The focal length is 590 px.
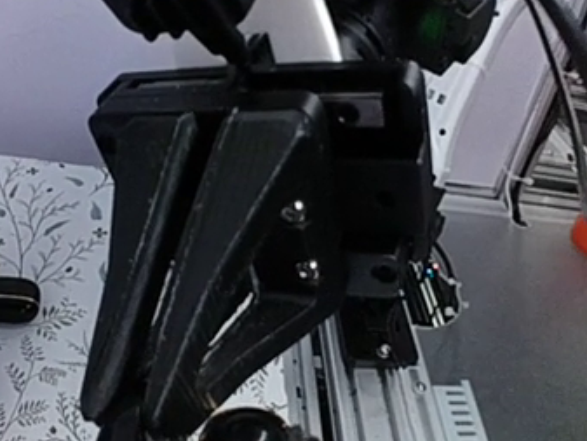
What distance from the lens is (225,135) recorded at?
0.461 feet

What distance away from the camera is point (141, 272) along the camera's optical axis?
0.431 feet

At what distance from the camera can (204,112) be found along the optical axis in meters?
0.150

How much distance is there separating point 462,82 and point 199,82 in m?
0.343

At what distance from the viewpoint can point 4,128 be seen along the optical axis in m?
0.676

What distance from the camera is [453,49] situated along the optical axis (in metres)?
0.256

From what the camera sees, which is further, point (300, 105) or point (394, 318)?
point (394, 318)

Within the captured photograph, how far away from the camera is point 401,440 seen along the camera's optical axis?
45.5cm

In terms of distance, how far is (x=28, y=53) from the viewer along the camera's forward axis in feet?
2.037

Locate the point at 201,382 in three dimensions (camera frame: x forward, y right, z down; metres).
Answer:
(0.128, -0.020, 0.036)

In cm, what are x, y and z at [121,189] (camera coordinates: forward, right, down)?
(14.6, -4.4, -0.8)

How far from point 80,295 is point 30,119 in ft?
0.938

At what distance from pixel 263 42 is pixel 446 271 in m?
0.517

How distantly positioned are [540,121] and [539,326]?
0.895 ft

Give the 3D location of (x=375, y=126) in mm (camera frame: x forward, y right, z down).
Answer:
(153, 22, -24)

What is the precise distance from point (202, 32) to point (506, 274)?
0.597 m

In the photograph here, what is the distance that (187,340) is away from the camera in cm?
12.0

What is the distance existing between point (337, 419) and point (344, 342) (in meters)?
0.079

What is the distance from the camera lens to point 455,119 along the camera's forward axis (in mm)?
464

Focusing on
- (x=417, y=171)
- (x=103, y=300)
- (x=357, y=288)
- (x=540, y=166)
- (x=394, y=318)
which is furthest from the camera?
(x=540, y=166)

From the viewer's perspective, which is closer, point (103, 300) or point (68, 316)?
point (103, 300)

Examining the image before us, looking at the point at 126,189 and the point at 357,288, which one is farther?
the point at 357,288

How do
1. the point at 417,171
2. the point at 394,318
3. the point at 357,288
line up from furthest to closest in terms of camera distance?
the point at 394,318 > the point at 357,288 > the point at 417,171
